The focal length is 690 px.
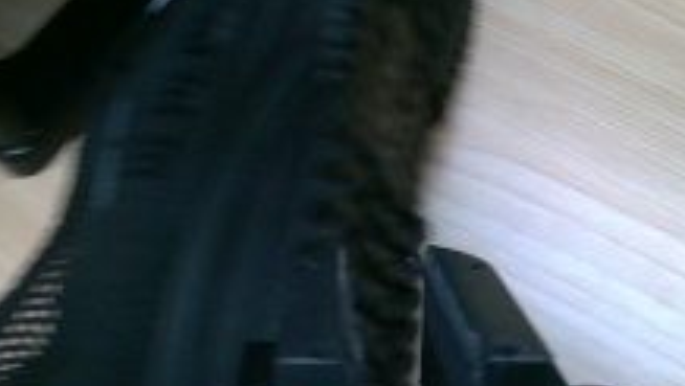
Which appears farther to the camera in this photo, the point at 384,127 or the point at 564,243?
the point at 564,243

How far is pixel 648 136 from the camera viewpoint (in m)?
0.230

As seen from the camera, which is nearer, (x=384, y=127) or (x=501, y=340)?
(x=501, y=340)

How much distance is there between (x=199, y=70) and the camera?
163mm

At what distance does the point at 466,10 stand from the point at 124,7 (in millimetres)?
133

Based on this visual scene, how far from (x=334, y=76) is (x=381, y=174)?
0.028m

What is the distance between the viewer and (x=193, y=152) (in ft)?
0.511

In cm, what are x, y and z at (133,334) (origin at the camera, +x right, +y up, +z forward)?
(-4.6, -3.1, 14.7)

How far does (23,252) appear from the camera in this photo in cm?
23.9

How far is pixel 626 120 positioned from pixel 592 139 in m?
0.014

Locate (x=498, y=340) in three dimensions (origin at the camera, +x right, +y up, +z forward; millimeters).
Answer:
(18, -17, 76)

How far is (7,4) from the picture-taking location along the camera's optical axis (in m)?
0.293

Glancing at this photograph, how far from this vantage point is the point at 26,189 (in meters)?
0.251

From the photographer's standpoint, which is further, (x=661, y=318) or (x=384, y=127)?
(x=661, y=318)

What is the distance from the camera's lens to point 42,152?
0.252m

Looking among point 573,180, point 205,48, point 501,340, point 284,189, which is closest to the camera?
point 501,340

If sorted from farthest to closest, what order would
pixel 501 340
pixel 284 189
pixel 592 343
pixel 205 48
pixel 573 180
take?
pixel 573 180
pixel 592 343
pixel 205 48
pixel 284 189
pixel 501 340

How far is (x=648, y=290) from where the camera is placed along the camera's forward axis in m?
0.206

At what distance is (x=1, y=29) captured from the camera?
287 millimetres

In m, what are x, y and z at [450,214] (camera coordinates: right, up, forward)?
(0.035, -0.008, 0.225)

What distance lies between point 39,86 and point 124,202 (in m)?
0.128

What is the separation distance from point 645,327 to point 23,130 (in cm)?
21.9
